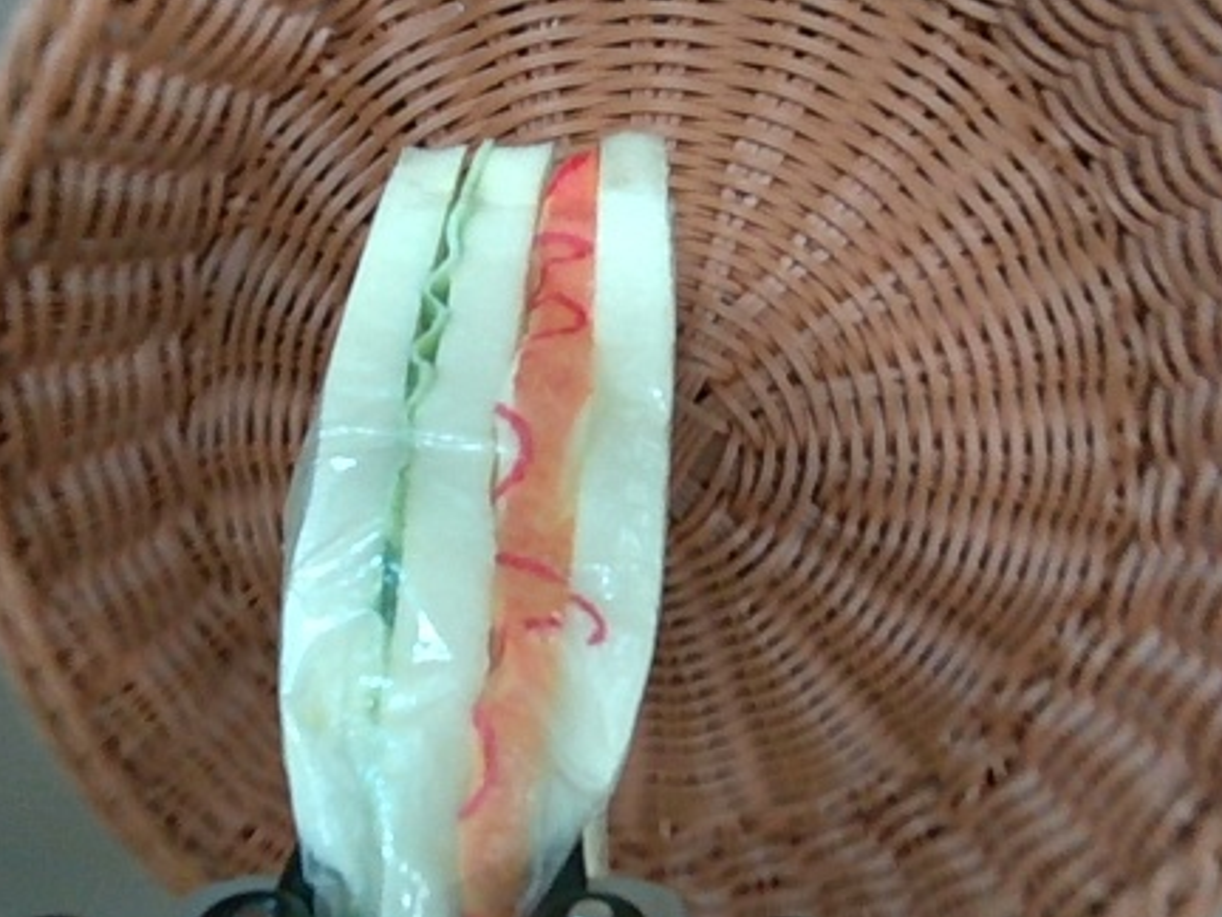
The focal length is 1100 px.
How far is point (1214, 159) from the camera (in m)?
0.201
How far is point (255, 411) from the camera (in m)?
0.261
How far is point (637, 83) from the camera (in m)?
0.231
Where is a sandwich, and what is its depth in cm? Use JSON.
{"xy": [473, 635], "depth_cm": 13.9}
